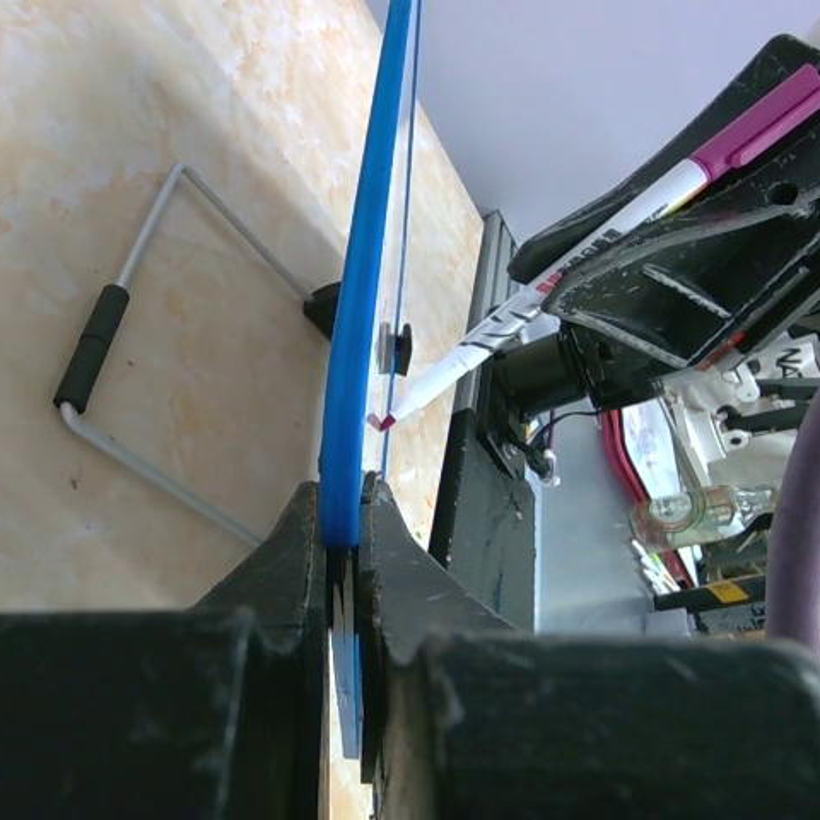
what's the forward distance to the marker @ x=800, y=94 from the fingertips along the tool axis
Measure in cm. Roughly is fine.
12
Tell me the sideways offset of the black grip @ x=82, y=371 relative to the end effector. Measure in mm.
left by 88
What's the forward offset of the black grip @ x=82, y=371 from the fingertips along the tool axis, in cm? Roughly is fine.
7
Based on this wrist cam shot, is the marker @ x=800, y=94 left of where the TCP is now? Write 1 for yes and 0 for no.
0
